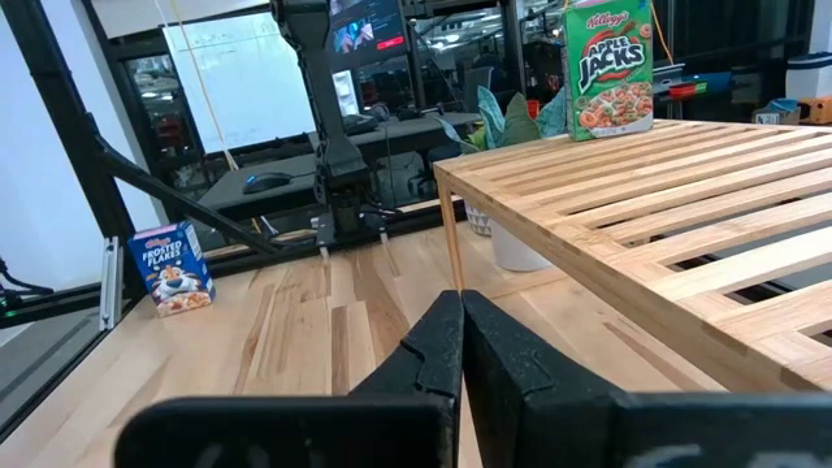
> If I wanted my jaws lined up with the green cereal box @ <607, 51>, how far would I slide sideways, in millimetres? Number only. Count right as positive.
158
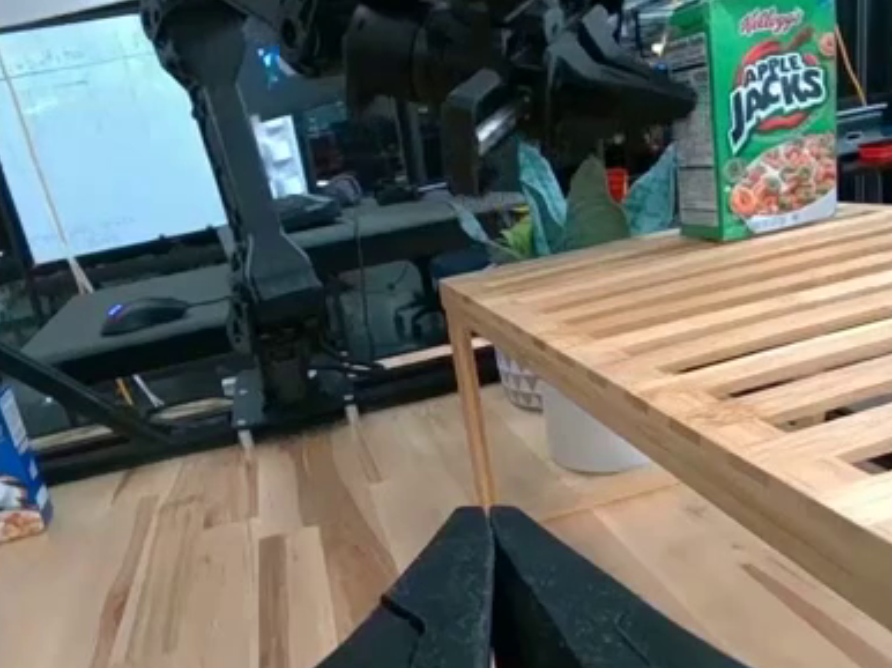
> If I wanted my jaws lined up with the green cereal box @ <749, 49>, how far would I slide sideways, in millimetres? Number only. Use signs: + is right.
155
